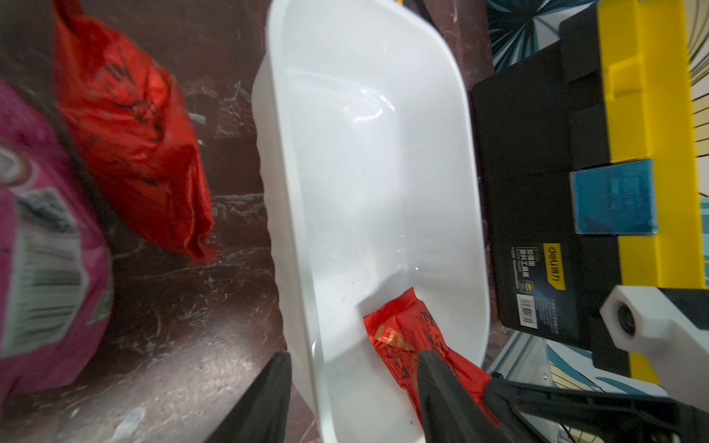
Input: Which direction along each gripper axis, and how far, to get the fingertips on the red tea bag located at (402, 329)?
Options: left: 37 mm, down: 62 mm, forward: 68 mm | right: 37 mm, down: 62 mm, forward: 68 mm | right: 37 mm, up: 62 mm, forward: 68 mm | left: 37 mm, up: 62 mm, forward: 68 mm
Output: right: 37 mm, down: 62 mm, forward: 68 mm
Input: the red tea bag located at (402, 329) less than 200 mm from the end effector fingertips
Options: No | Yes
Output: Yes
